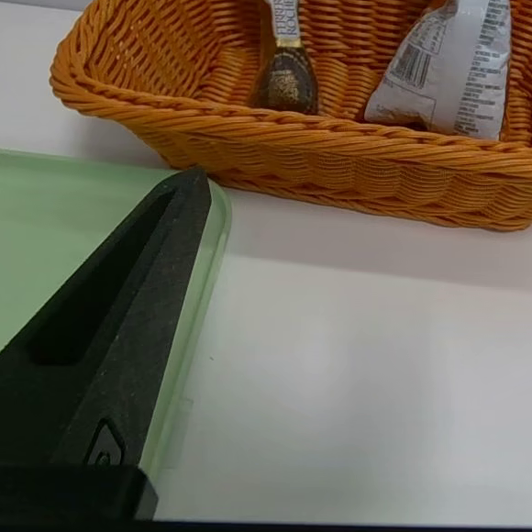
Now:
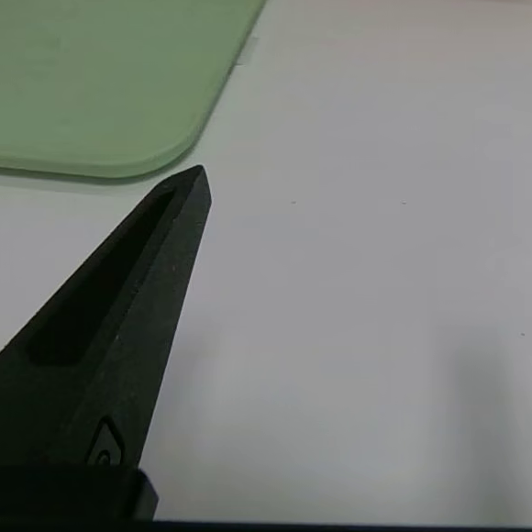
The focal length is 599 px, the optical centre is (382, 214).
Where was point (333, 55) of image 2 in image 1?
[290, 438]
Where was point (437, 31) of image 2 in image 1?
[428, 364]
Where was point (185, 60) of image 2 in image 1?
hidden
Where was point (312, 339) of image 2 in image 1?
out of view
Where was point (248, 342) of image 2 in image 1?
out of view
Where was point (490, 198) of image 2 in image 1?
out of view
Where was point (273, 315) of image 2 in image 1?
out of view
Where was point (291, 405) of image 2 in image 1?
out of view
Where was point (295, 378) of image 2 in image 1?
out of view
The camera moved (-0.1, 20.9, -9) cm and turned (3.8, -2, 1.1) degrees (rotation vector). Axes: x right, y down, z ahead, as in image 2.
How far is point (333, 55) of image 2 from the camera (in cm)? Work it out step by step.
In image 1: (290, 438)
Lens distortion: small
Without the rotation = (290, 438) rotated by (-3.8, 2, -1.1) degrees = (314, 485)
Disparity in y = 485 - 55 = 430 px
Pixels from centre = 485 - 214 = 271 px
Depth = (focal length * move down - pixels from centre * move ahead) / disparity = (599 * 20.9 - 271 * (-9)) / 430 = (12519.1 - (-2439)) / 430 = 14958.1 / 430 = 34.8 cm
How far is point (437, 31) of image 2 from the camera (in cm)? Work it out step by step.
In image 1: (428, 364)
Lens distortion: small
Without the rotation = (428, 364) rotated by (-3.8, 2, -1.1) degrees = (454, 406)
Disparity in y = 406 - 31 = 375 px
Pixels from centre = 406 - 214 = 192 px
Depth = (focal length * move down - pixels from centre * move ahead) / disparity = (599 * 20.9 - 192 * (-9)) / 375 = (12519.1 - (-1728)) / 375 = 14247.1 / 375 = 38.0 cm
